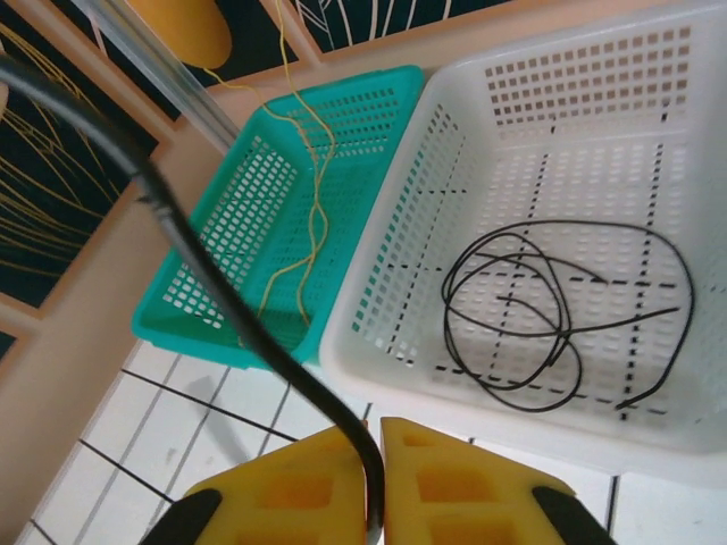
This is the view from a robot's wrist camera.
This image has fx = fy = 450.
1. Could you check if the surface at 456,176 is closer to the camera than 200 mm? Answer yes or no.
No
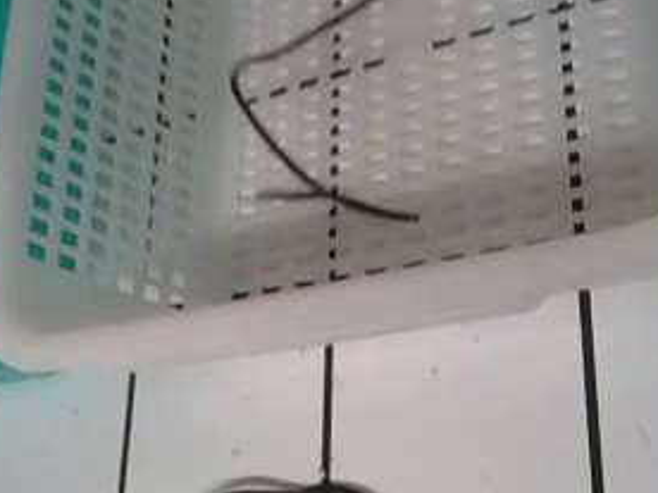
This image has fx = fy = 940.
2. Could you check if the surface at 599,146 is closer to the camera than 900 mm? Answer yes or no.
Yes
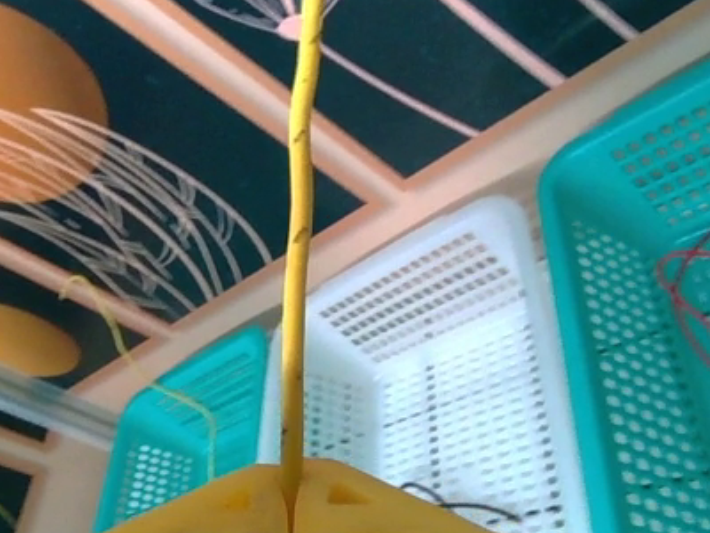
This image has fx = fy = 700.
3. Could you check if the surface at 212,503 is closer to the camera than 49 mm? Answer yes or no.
No
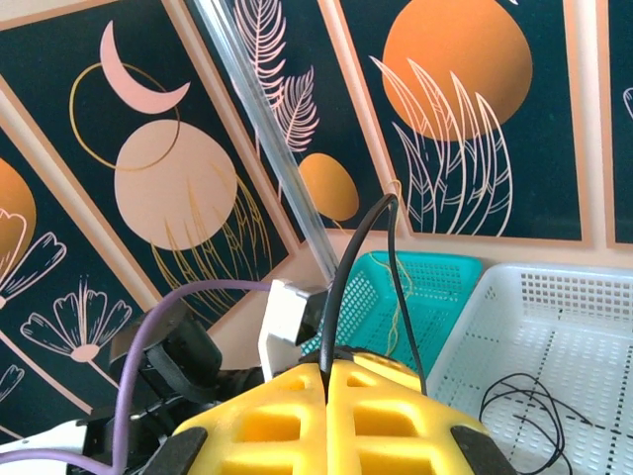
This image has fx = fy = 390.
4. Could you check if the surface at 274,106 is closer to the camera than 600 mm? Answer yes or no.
No
